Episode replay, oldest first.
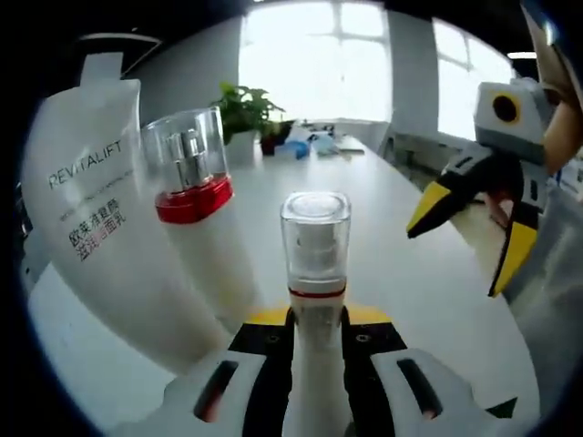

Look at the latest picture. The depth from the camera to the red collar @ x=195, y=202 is 7.5 cm.
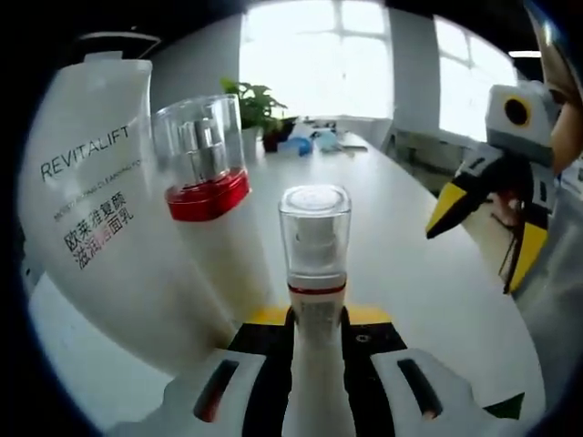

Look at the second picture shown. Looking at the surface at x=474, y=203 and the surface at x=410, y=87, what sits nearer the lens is the surface at x=474, y=203.
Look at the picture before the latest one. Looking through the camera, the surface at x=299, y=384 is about 10.5 cm away.
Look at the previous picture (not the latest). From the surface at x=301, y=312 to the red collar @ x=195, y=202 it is 7.5 cm.
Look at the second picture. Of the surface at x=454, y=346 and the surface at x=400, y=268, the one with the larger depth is the surface at x=400, y=268.
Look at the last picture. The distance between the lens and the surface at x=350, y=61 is 152.8 cm.
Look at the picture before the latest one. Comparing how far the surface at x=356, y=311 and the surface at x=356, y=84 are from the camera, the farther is the surface at x=356, y=84.
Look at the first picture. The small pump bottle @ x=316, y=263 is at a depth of 7.8 cm.
